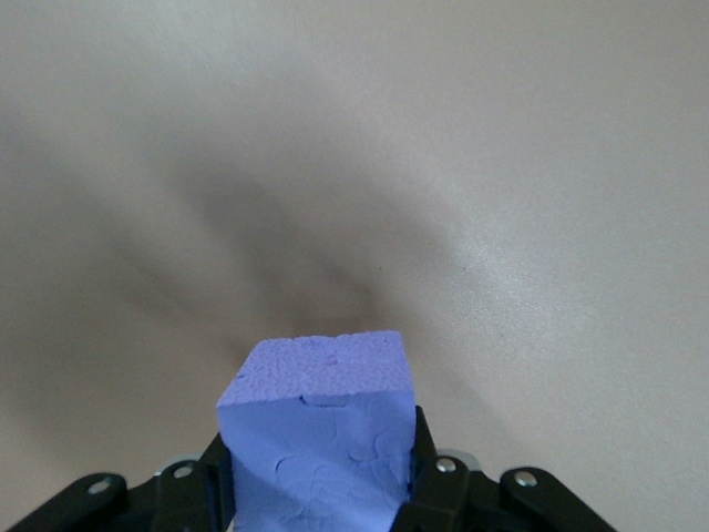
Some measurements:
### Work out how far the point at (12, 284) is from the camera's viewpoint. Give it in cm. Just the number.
25.6

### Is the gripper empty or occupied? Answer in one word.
Occupied

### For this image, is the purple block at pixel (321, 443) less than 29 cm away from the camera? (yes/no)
Yes.

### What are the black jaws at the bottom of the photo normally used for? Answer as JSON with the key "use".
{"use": "gripping and holding objects"}

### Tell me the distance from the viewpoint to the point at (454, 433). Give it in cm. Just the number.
23.5

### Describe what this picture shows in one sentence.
A black gripper holds a bluish-purple block with a rough top in front of a plain, pale grey surface with soft shadows on it.

